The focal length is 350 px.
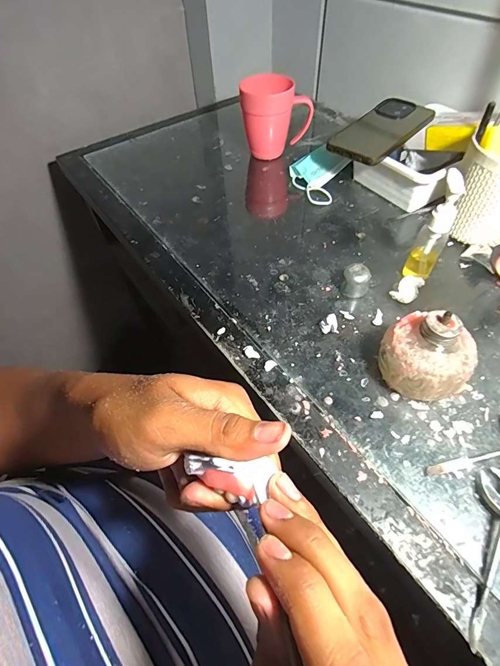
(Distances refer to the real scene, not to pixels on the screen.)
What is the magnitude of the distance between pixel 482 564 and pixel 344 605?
187mm

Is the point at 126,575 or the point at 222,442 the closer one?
the point at 222,442

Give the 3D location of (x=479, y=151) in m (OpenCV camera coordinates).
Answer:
(0.240, -0.190, 0.369)

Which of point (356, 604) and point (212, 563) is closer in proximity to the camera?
point (356, 604)

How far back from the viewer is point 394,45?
603 millimetres

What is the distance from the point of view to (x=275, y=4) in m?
0.65

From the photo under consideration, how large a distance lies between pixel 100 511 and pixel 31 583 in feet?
0.26

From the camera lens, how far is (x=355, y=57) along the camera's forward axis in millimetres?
642

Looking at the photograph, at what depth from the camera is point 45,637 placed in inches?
7.17

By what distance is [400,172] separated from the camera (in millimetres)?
451

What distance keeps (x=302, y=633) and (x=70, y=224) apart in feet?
2.65

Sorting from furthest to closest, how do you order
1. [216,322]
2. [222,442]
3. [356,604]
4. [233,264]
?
[233,264] → [216,322] → [222,442] → [356,604]

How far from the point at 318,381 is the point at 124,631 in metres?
0.23

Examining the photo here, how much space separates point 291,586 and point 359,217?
454 millimetres

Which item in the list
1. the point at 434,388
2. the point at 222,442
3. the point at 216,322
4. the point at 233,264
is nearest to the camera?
the point at 222,442

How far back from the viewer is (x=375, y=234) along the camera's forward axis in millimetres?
460

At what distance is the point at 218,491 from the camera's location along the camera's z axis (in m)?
0.18

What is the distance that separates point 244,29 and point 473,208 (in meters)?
0.57

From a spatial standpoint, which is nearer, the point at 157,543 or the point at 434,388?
the point at 157,543

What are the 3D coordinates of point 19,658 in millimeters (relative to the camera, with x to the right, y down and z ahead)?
(-111, 157, 169)

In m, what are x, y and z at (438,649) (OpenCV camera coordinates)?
(0.165, 0.278, 0.309)

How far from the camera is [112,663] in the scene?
0.20 metres

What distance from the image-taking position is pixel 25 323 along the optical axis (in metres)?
0.81
